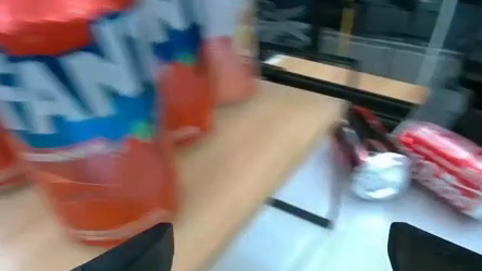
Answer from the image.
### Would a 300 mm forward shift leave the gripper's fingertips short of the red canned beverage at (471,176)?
no

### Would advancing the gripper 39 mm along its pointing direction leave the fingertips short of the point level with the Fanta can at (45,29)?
no

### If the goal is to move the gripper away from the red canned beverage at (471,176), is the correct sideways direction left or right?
left

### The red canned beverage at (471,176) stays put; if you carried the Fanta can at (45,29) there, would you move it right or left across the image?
right

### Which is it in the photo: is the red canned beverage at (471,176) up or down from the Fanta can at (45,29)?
down

